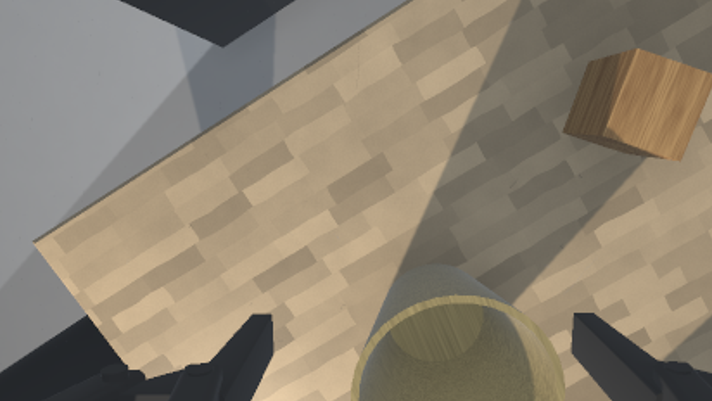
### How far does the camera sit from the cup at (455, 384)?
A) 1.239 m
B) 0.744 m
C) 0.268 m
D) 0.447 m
C)

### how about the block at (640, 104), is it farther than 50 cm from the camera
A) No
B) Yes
A)

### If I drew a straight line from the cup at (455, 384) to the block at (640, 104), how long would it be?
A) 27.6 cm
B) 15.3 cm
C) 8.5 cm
B)

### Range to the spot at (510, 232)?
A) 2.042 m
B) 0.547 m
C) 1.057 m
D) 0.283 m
D)

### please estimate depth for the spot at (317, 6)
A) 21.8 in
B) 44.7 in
B)

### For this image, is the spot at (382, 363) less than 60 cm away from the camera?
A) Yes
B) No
A)

